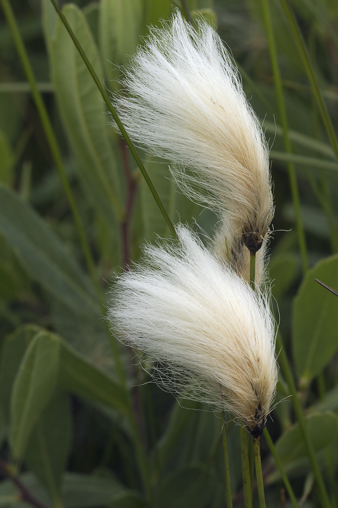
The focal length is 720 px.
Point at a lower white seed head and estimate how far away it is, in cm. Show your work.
Pixel: (200, 327)
Opposite edges: (144, 260), (270, 408)
Span in pixels = sqrt((270 - 144)^2 + (408 - 260)^2) = 194 px
Physical span ≈ 3.0 cm
Distance = focal length * physical span / span in pixels = 720 * 3.0 / 194 = 11.1 cm
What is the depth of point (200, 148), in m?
0.12
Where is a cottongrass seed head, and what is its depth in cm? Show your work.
Pixel: (202, 128)
Opposite edges: (153, 28), (259, 248)
Span in pixels = sqrt((259 - 153)^2 + (248 - 28)^2) = 244 px
Physical span ≈ 3.9 cm
Distance = focal length * physical span / span in pixels = 720 * 3.9 / 244 = 11.5 cm
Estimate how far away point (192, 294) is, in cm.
10.9
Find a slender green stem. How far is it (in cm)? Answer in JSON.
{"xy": [253, 270], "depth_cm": 11.2}
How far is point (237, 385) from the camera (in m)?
0.11
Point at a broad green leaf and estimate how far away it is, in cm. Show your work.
Pixel: (32, 388)
Opposite edges: (14, 458), (49, 332)
Span in pixels = sqrt((49 - 14)^2 + (458 - 332)^2) = 131 px
Physical span ≈ 3.0 cm
Distance = focal length * physical span / span in pixels = 720 * 3.0 / 131 = 16.5 cm
